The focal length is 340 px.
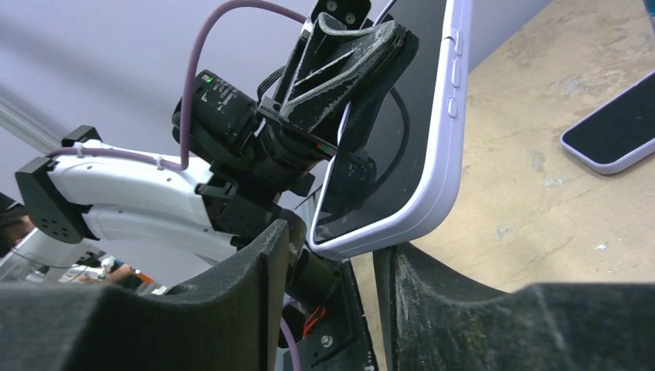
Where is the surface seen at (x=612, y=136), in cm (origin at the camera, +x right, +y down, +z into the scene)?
(25.5, -5.0, 30.2)

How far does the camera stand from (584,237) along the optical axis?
275 millimetres

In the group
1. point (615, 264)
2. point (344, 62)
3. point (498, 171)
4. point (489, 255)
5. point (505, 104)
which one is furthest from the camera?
point (505, 104)

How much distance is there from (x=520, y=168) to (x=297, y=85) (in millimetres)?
290

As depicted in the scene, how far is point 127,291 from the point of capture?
0.035 meters

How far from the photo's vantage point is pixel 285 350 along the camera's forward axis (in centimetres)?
10.1

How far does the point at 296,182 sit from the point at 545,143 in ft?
0.916

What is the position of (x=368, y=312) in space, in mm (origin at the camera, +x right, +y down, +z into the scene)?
(40, 144, 397)

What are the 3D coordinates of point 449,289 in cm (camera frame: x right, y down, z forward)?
(2.5, 2.2, 7.3)

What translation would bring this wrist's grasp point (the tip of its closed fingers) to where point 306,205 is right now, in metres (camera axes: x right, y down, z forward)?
(-0.057, 0.016, 0.560)

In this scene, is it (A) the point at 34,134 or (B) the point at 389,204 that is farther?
(A) the point at 34,134

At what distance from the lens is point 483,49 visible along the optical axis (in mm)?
602

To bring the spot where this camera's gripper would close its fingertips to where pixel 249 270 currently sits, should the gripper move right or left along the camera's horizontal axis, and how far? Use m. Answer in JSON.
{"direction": "left", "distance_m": 0.020}

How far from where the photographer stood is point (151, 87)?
579 millimetres

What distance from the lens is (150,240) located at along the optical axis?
402mm

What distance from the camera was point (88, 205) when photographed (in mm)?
387

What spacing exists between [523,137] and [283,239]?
38.3 centimetres

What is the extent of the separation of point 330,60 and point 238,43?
1.367 feet

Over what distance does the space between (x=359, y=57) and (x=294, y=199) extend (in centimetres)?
56.5

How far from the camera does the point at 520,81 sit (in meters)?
0.473

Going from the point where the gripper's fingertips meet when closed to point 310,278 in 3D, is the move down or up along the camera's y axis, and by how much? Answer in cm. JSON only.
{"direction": "down", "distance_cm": 9.5}

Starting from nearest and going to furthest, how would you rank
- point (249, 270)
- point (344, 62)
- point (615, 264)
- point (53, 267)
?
point (249, 270), point (344, 62), point (615, 264), point (53, 267)

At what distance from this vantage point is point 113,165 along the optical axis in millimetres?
347

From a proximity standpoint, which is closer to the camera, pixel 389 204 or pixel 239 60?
pixel 389 204

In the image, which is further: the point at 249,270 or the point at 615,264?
the point at 615,264

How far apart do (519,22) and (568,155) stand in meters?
0.372

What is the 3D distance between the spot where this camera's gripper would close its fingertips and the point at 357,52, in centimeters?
8.8
